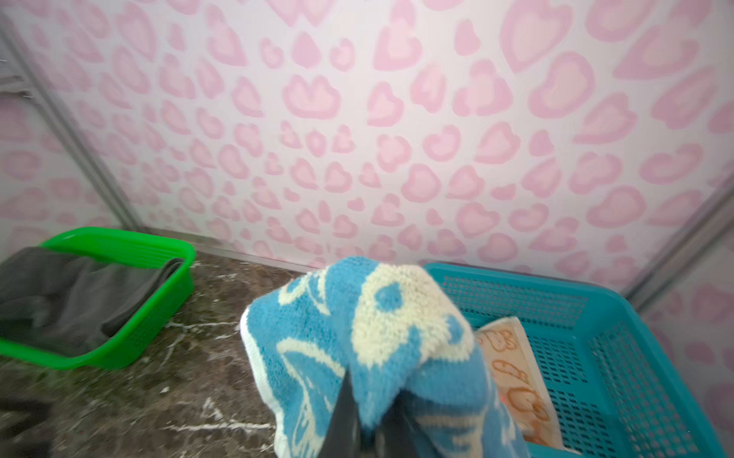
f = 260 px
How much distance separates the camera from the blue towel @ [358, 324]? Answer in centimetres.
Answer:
About 7.3 centimetres.
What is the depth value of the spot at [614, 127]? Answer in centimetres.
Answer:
The depth is 34.1 centimetres.
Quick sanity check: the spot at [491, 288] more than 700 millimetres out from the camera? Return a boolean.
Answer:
false
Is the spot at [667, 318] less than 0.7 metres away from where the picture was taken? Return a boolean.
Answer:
true
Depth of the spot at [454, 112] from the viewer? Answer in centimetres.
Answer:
Close to 38.2 centimetres.
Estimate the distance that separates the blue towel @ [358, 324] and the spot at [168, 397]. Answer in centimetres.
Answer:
54.9 centimetres
